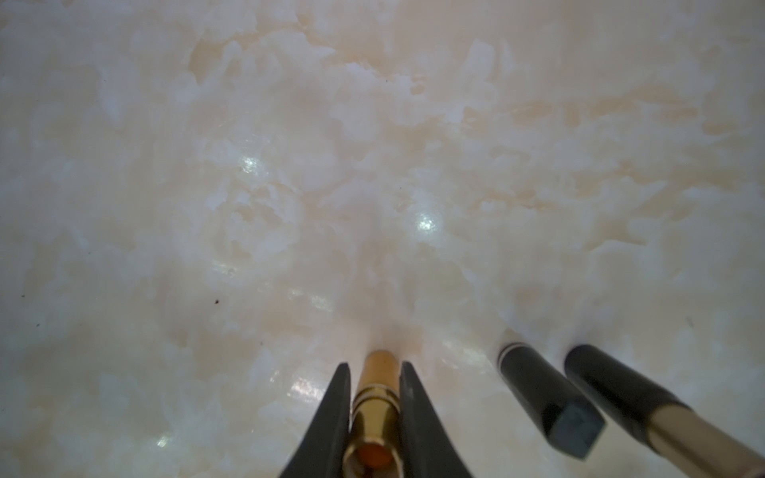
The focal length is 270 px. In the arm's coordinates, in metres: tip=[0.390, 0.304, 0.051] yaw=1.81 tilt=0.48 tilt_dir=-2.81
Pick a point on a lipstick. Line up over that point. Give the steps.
Lipstick: at (375, 405)
Going straight down, the gripper lands at: (375, 381)
Offset right in the picture ≈ 0.000 m
Offset up in the picture ≈ -0.002 m
Picture right, in the arm's axes = (cos(yaw), sin(yaw)) = (cos(1.81), sin(1.81)) = (-0.237, 0.972)
Picture up, in the arm's axes = (-sin(yaw), cos(yaw)) = (-0.972, -0.237)
Move = offset right × picture right + offset up × picture up = 0.000 × (-0.237, 0.972) + (-0.002) × (-0.972, -0.237) = (0.002, 0.000) m
Target = tip + move = (0.390, 0.304) + (0.002, 0.000) = (0.392, 0.304) m
Length of the move = √(0.002² + 0.000²) = 0.002 m
Already lined up (within 0.02 m)? 0.002 < 0.02, so yes
